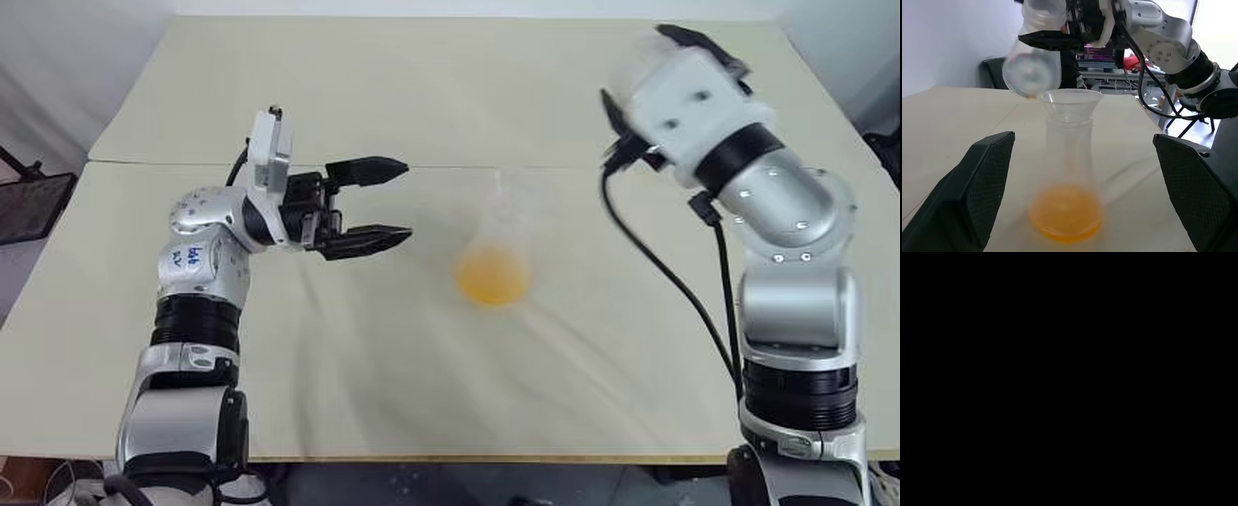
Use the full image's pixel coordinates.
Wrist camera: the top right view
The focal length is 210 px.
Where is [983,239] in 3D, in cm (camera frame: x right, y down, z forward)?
(-2.9, 3.7, 6.7)

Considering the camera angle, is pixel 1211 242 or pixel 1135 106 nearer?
pixel 1211 242

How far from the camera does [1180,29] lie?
257 millimetres

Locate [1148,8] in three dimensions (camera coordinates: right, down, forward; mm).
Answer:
(95, -144, 248)

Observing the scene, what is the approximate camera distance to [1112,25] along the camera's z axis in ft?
0.748

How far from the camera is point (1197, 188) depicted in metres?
0.070

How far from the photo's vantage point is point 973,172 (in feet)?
0.205

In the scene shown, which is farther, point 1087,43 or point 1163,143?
point 1087,43

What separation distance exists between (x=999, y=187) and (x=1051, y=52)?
22.4 cm

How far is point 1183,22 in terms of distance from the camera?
0.853 ft

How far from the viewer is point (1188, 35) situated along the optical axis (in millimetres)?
260

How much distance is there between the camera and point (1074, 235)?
0.214 meters

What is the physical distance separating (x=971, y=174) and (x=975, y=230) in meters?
0.018

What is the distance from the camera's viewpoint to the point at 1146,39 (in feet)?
0.852

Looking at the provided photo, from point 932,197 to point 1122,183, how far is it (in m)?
0.275

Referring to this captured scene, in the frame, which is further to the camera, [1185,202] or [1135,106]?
[1135,106]

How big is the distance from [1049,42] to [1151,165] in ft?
0.802
